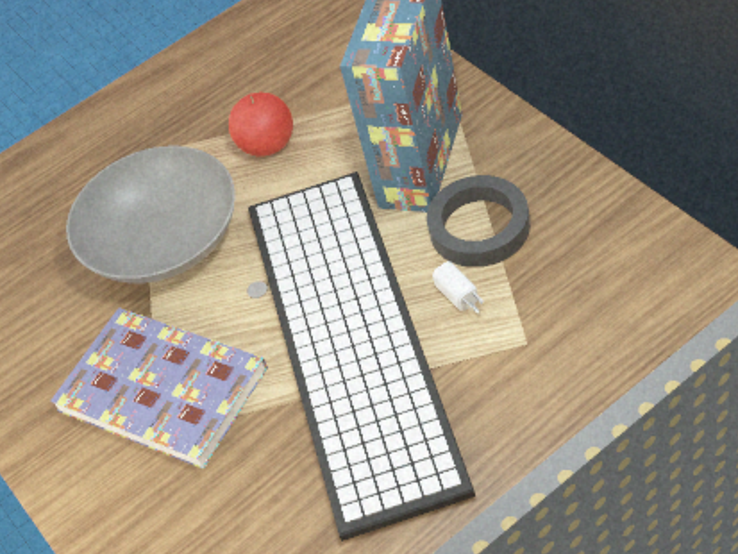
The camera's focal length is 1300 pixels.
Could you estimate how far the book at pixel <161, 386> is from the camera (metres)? 1.32 m
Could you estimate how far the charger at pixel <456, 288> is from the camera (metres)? 1.32 m
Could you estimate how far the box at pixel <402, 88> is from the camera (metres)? 1.28 m
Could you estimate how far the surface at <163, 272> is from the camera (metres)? 1.38 m
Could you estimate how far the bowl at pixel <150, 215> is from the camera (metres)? 1.50 m
